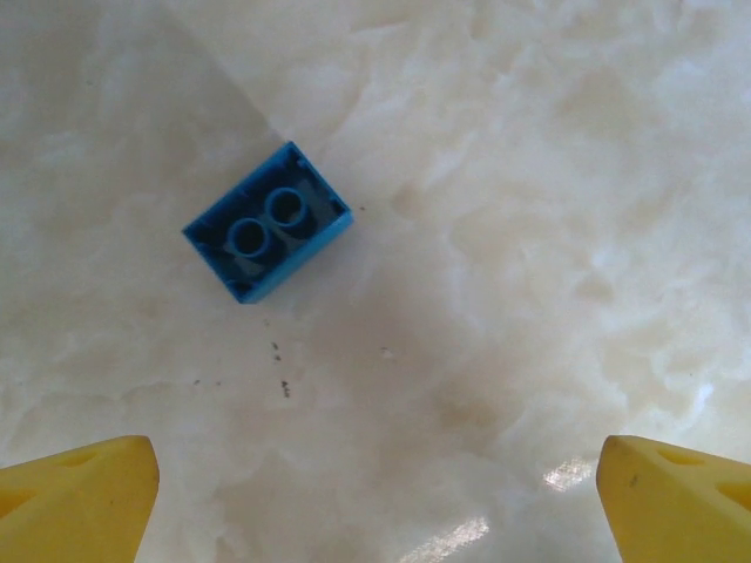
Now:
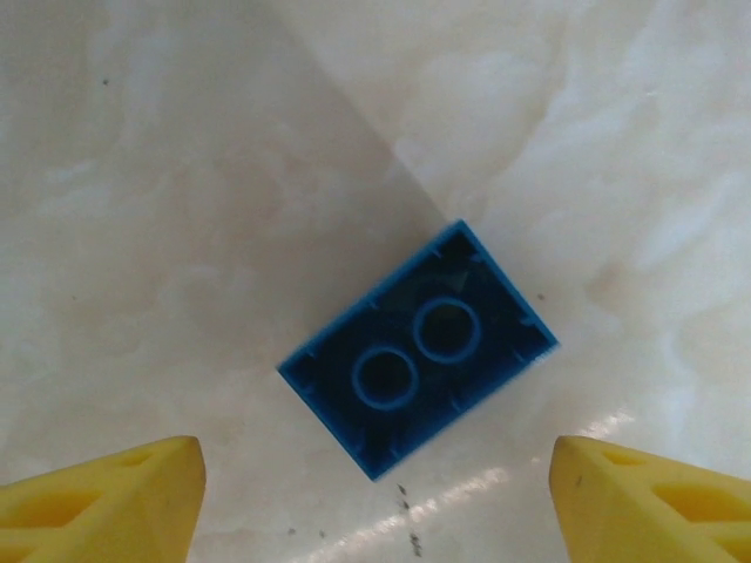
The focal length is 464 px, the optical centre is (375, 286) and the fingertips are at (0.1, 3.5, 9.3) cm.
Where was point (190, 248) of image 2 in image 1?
[137, 182]
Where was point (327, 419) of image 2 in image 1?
[212, 261]
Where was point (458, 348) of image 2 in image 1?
[293, 218]
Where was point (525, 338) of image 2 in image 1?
[332, 211]
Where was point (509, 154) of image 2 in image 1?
[339, 121]
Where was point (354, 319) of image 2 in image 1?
[231, 201]
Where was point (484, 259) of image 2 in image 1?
[305, 163]
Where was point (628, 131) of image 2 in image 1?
[409, 107]
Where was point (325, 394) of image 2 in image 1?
[213, 251]
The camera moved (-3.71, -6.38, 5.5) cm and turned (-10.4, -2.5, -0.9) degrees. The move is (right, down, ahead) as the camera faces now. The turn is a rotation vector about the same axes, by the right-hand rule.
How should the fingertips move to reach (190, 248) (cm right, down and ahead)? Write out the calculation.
Match in image 1: (137, 182)
Lens distortion: small
Corrected for the turn = (137, 182) rotated by (10.4, 2.5, 0.9) degrees = (151, 88)
Shift in y = 88 - 248 = -160 px
Pixels from centre = 88 - 286 = -198 px
Depth = (focal length * move down - pixels from centre * move ahead) / shift = (464 * (-6.38) - (-198) * 5.5) / (-160) = (-2960.32 - (-1089)) / (-160) = -1871.32 / (-160) = 11.7 cm
Right of the camera = (x - centre x) * depth / focal length = (190 - 375) * 11.7 / 464 = -4.7 cm
Down from the camera = (y - centre y) * depth / focal length = (248 - 286) * 11.7 / 464 = -1.0 cm
Offset = (right, down, depth) - fingertips = (-4.7, -1.0, 11.7) - (0.1, 3.5, 9.3) = (-4.8, -4.5, 2.4) cm
Between the fingers? no
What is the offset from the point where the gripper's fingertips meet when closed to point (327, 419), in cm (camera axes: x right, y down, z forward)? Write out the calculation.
Match in image 1: (212, 261)
Lens distortion: small
Corrected for the turn = (212, 261) rotated by (10.4, 2.5, 0.9) degrees = (231, 173)
Shift in y = 173 - 419 = -246 px
Pixels from centre = 173 - 286 = -113 px
Depth = (focal length * move down - pixels from centre * move ahead) / shift = (464 * (-6.38) - (-113) * 5.5) / (-246) = (-2960.32 - (-621.5)) / (-246) = -2338.82 / (-246) = 9.5 cm
Right of the camera = (x - centre x) * depth / focal length = (327 - 375) * 9.5 / 464 = -1.0 cm
Down from the camera = (y - centre y) * depth / focal length = (419 - 286) * 9.5 / 464 = 2.7 cm
Offset = (right, down, depth) - fingertips = (-1.0, 2.7, 9.5) - (0.1, 3.5, 9.3) = (-1.1, -0.8, 0.2) cm
Between the fingers? maybe
